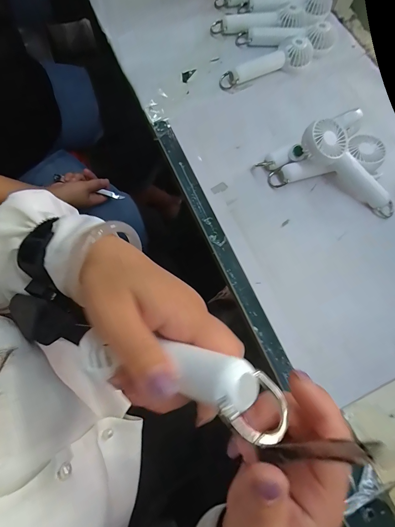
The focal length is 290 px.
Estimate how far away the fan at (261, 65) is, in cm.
46.1
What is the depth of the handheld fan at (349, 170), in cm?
38.9
